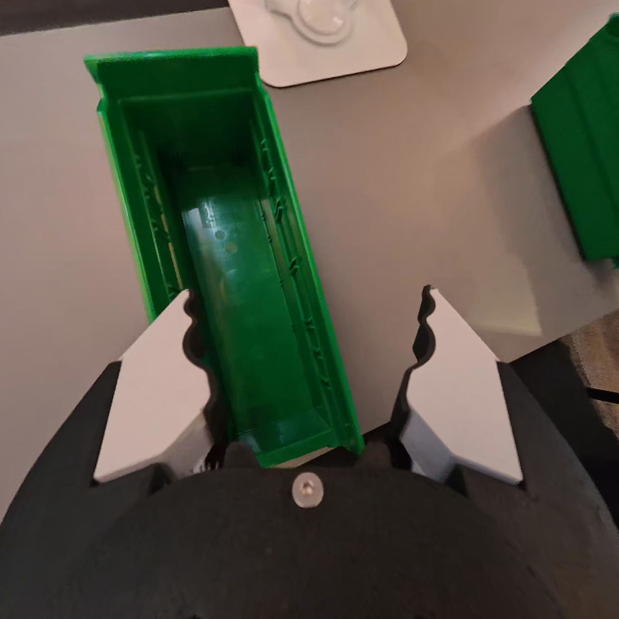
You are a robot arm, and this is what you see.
Operator: How far off is the white mat seen at [335, 63] from whoever took this picture? I need it in m. Roughly is fine.
Robot: 0.35
Operator: What's the extra depth of the green bin seen at [589, 161] beyond point [44, 95]? I need it in m. Roughly is fine.
Robot: 0.06
Operator: Does the camera see point [89, 263] from a shorter distance than point [521, 218]?
Robot: yes
Operator: Depth reading at point [6, 503]? I need it in m. Roughly is fine.
Robot: 0.26
